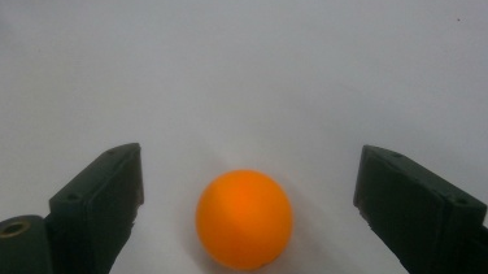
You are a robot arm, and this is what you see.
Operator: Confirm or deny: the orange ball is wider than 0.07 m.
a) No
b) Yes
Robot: a
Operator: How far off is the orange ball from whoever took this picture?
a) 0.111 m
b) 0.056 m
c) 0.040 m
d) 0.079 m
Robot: a
